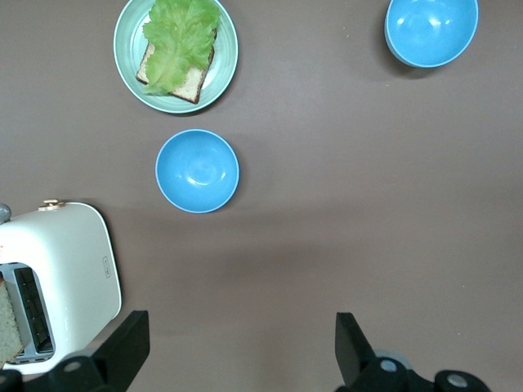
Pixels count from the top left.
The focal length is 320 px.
<question>Should the TCP slide left or right to align with the blue bowl at column 197, row 163? Answer in a sentence.</question>
<answer>I'd say left.</answer>
<question>What distance along the pointing axis separates the jaws from the toaster? Answer in centimetres. Tell me briefly.</question>
<answer>The toaster: 26.5 cm.</answer>
<question>Left or right: where is the toaster relative to the jaws? Tell me briefly.</question>
<answer>Left, no doubt.</answer>
<question>Up-down offset from the TCP line to the blue bowl at column 197, row 163, per the wrist camera? Answer in centimetres. Answer in a sentence.</question>
<answer>Move 9.0 cm up.</answer>
<question>Given the gripper's current pointing direction, how far ahead of the fingertips is the blue bowl at column 197, row 163? Answer in centimetres. Tell me briefly.</question>
<answer>39.3 cm forward.</answer>
